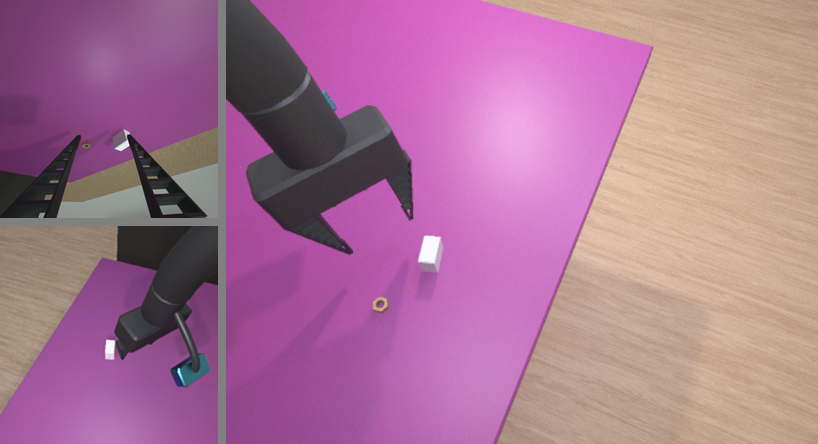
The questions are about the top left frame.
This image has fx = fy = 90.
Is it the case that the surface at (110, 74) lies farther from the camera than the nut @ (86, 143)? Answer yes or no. No
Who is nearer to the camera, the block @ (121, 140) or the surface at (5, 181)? The block @ (121, 140) sits closer.
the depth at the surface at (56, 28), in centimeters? 8.4 centimeters.
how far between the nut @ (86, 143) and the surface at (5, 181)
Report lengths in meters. 0.439 meters
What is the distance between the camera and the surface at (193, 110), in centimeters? It's about 18.0 centimeters away.
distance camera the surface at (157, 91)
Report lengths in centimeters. Close to 14.2 centimeters.
